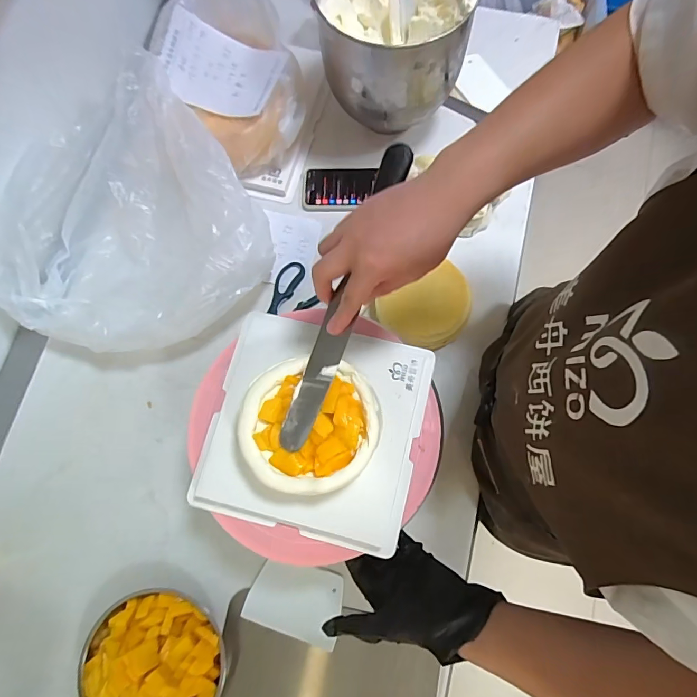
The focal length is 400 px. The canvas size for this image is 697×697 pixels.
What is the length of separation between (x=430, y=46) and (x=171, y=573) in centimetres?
79.2

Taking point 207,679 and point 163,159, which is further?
point 163,159

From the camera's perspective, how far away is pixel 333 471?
15.67 inches

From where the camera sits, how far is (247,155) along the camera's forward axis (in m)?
0.672

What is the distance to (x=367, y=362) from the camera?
471 mm

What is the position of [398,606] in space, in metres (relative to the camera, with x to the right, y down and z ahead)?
(0.053, 0.272, 0.413)

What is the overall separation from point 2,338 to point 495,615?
0.823 m

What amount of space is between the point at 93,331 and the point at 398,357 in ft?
1.465

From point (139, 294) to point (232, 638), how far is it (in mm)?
519

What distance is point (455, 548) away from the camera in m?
0.537

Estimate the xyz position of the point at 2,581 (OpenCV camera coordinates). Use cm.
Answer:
(-51.3, 34.6, 59.3)

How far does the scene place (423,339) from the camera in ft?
1.948

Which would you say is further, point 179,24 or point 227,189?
point 179,24

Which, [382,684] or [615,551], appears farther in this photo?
[382,684]

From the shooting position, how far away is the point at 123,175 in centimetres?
65.5

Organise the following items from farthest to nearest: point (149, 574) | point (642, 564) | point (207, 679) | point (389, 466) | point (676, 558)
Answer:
point (149, 574) > point (207, 679) > point (389, 466) > point (642, 564) > point (676, 558)

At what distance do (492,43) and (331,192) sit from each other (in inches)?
16.50

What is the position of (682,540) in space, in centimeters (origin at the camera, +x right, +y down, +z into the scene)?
(17.5, 10.1, 20.6)

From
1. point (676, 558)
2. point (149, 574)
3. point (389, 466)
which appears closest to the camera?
point (676, 558)

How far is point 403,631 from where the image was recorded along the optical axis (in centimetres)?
38.8

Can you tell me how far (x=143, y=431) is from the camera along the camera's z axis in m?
0.621

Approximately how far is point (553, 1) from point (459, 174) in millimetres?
1270

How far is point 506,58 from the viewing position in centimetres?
78.9
